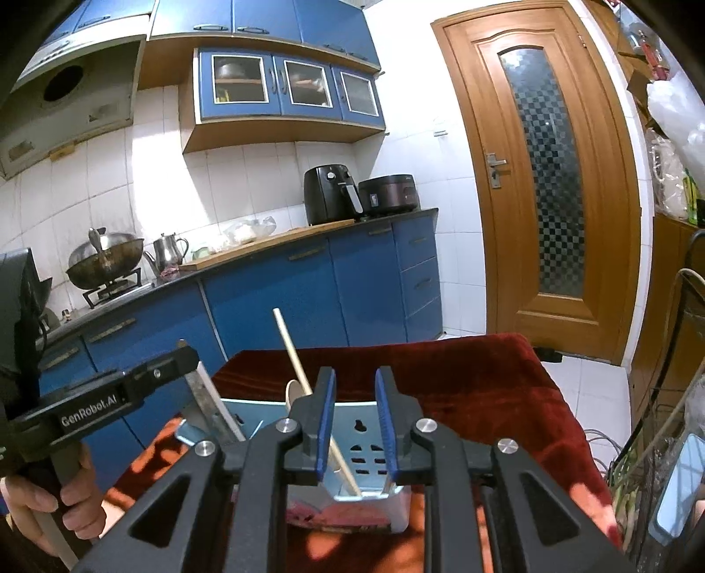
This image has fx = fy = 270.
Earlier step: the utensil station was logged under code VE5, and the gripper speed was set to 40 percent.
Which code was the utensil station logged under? Code VE5
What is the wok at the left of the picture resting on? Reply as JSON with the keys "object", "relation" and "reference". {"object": "wok", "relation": "on", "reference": "stove burner"}
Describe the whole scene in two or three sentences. This is a kitchen with blue cabinets, white tiled walls and a brown door with a patterned glass panel. In front, a light blue perforated container holding utensils stands on a dark red cloth, with dark gripper jaws reaching toward it. A hand holds another gripper device at the left.
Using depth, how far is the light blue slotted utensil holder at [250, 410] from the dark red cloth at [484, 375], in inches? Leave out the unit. 11.7
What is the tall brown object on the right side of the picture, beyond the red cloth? It is a wooden door with a patterned glass panel.
